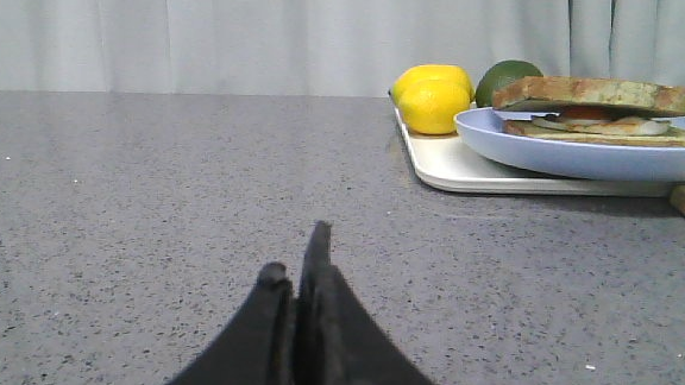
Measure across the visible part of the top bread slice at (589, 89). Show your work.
Physical span ≈ 2.3 cm
Edge pixels: (589, 108), (590, 78)
Apparent span = sqrt((590 - 589)^2 + (108 - 78)^2) = 30 px
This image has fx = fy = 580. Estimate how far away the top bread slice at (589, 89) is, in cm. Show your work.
Distance from the camera = focal length * physical span / apparent span = 580 * 2.3 / 30 = 44.5 cm
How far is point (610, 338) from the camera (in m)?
0.275
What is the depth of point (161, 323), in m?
0.287
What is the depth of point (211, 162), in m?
0.526
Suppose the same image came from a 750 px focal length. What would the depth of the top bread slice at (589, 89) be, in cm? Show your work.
Distance from the camera = focal length * physical span / apparent span = 750 * 2.3 / 30 = 57.5 cm
